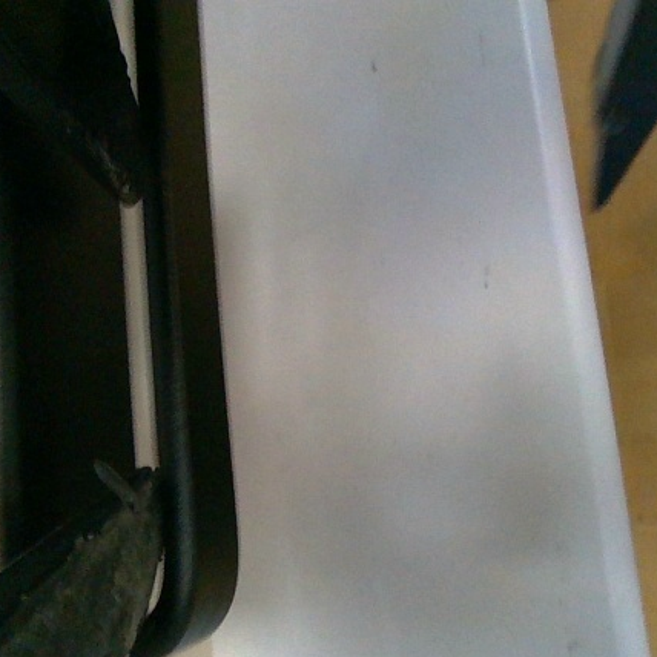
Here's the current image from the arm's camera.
[request] In the gripper's camera frame: up or down to point at the long black bar handle at column 171, row 353?
[reply] up
[request] How far must the end effector move forward until its tips are level with the drawer at column 389, row 307? [inches] A rough figure will do.
[reply] 7
[request] Gripper aimed at the drawer at column 389, row 307, within 0.7 inches? Return a boolean.
[reply] False
[request] Estimate the distance from the camera to the long black bar handle at column 171, row 353. [inches] A rough figure will do.
[reply] 4
